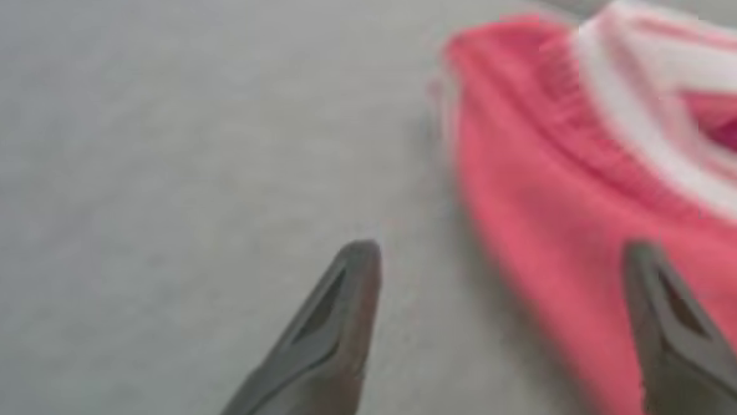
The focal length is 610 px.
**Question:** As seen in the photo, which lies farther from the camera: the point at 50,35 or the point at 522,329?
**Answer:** the point at 50,35

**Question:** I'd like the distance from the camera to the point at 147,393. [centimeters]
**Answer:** 12.6 cm

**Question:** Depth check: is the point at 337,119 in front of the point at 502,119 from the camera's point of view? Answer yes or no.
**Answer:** no

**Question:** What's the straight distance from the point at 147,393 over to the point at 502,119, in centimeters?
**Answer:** 10.6 cm

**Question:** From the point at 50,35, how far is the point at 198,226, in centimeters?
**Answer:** 7.5 cm

